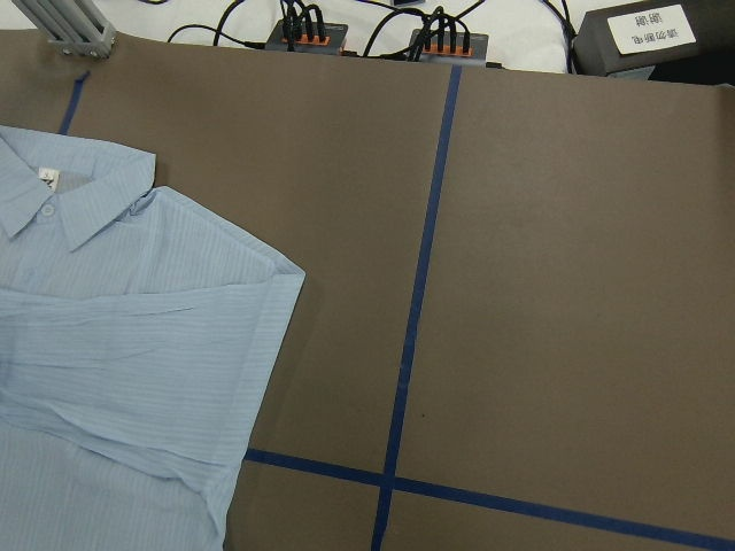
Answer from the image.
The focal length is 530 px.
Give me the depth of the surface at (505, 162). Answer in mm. 502 mm
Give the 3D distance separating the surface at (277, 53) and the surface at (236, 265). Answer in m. 0.236 m
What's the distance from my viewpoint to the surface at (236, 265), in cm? 50.0 cm
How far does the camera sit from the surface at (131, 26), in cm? 72.6 cm
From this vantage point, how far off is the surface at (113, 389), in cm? 48.0 cm
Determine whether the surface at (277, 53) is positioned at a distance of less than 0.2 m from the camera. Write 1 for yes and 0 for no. 0
